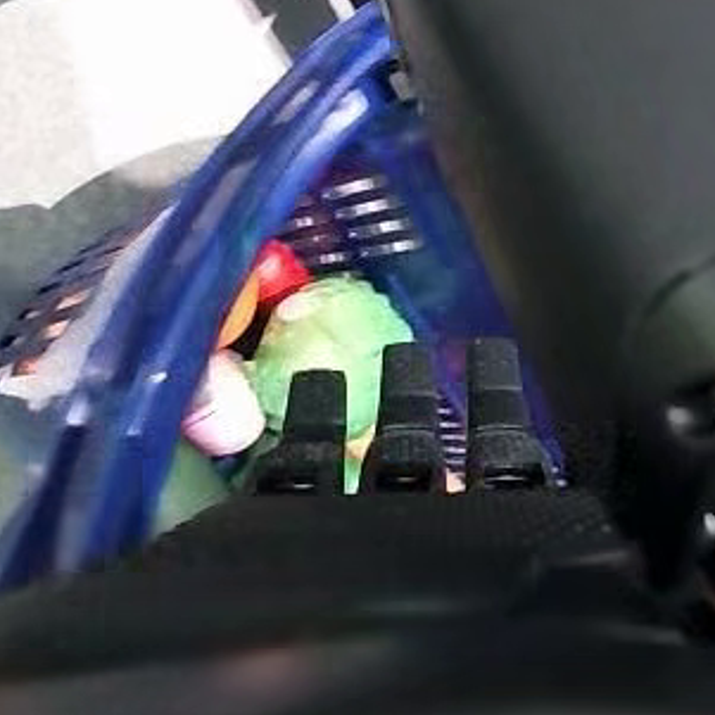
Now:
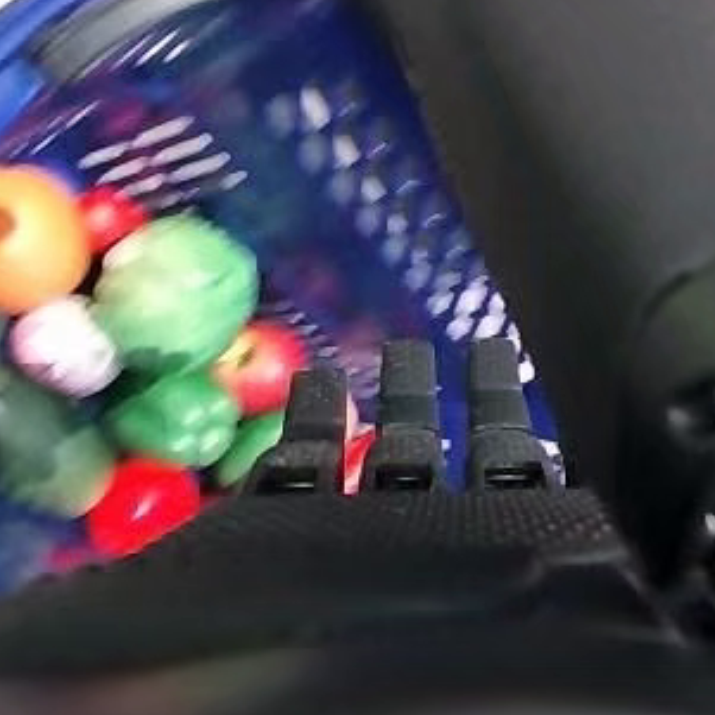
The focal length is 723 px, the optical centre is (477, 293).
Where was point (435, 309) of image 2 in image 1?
hidden
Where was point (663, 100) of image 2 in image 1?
on the gripper
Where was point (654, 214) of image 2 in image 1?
on the gripper
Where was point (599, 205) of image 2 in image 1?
on the gripper
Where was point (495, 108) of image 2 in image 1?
on the gripper
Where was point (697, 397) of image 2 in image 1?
on the gripper
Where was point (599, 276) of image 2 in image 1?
on the gripper
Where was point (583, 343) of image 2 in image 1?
on the gripper
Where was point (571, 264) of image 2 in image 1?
on the gripper
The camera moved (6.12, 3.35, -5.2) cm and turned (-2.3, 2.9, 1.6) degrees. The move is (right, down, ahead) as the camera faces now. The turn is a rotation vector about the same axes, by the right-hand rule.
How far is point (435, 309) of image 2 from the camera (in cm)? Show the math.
Match in image 1: hidden, so can't triangulate
Estimated depth ≈ 49.5 cm
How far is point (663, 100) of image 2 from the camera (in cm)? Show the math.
Match in image 1: it moves with the camera, so can't triangulate
Estimated depth ≈ 5.9 cm
